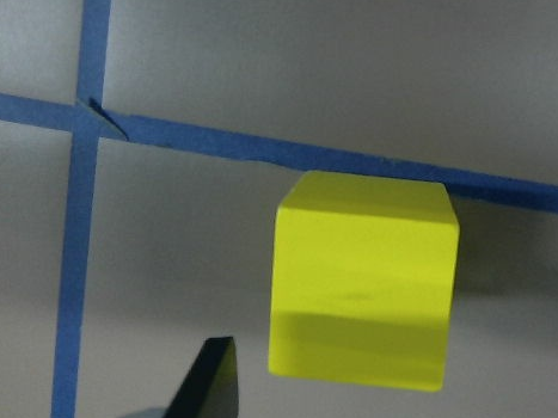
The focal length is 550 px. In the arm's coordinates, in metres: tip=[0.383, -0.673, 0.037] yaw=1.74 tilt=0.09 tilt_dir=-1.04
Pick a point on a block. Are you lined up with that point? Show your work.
Block: pixel (365, 276)
Going straight down, the gripper lands at: (400, 345)
Error right in the image ≈ -0.009 m
Error up in the image ≈ 0.023 m
Image right, in the arm's axes = (cos(yaw), sin(yaw)) = (cos(1.74), sin(1.74)) = (-0.168, 0.986)
Image up, in the arm's axes = (-sin(yaw), cos(yaw)) = (-0.986, -0.168)
Move = error right × image right + error up × image up = -0.009 × (-0.168, 0.986) + 0.023 × (-0.986, -0.168) = (-0.021, -0.013) m
New position = tip + move = (0.383, -0.673) + (-0.021, -0.013) = (0.362, -0.686) m
Length of the move = √((-0.021)² + (-0.013)²) = 0.025 m
Lined up (within 0.02 m)? 0.025 ≥ 0.02, so no
